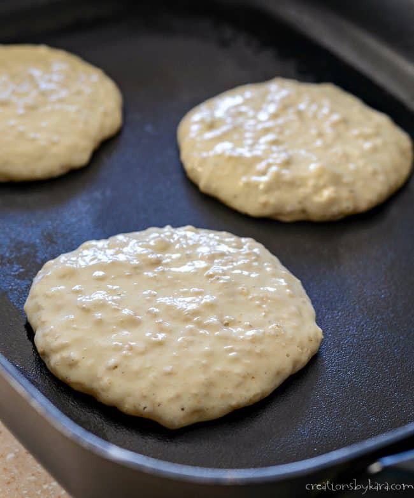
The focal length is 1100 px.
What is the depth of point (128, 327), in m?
0.421
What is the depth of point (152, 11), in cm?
60.1
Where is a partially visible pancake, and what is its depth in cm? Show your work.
Position in the image: (294, 151)
Edge pixels: (179, 141), (411, 162)
Apparent span = sqrt((411 - 179)**2 + (162 - 141)**2) = 233 px
True span ~ 10.8 cm
Distance = focal length * true span / apparent span = 1100 * 10.8 / 233 = 51.0 cm
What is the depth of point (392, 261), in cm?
48.0
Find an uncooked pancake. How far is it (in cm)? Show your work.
Position in the image: (172, 323)
Edge pixels: (27, 315), (320, 331)
Apparent span = sqrt((320 - 27)**2 + (331 - 315)**2) = 293 px
True span ~ 11.3 cm
Distance = focal length * true span / apparent span = 1100 * 11.3 / 293 = 42.4 cm
